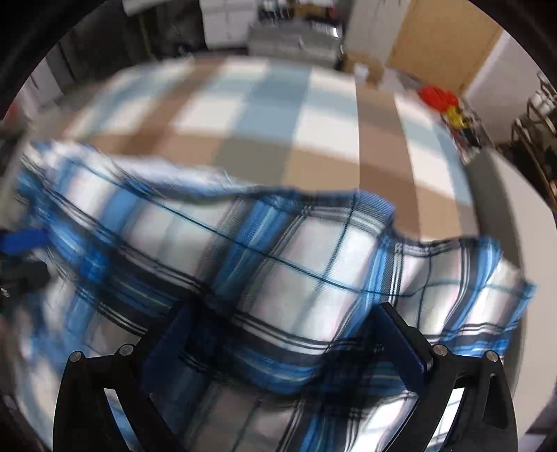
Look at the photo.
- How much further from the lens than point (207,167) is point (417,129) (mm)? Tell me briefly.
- About 48 millimeters further away.
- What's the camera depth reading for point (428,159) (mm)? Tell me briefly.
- 194 millimeters.
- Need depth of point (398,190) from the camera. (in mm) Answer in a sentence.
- It's 172 millimeters away.
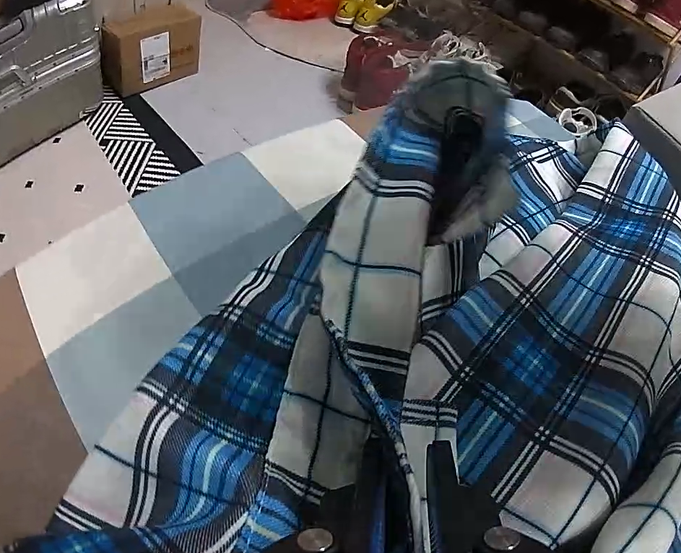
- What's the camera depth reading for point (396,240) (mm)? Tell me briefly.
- 145 millimeters.
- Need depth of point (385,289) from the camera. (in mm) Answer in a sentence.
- It's 142 millimeters away.
